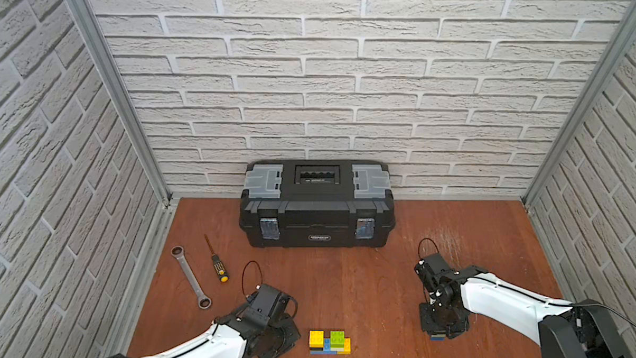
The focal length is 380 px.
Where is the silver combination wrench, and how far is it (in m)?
(203, 302), 0.986 m
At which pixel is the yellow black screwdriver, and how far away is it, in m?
(219, 268), 1.025 m
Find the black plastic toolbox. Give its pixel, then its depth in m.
(284, 203), 0.970 m
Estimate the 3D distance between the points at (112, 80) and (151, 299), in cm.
55.3
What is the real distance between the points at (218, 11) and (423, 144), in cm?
63.0
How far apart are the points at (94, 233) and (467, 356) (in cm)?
92.5
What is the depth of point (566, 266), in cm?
109.3
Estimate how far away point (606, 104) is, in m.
0.934
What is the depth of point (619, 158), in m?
0.890
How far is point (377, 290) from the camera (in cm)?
102.0
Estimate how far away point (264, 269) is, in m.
1.059
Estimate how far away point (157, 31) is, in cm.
87.4
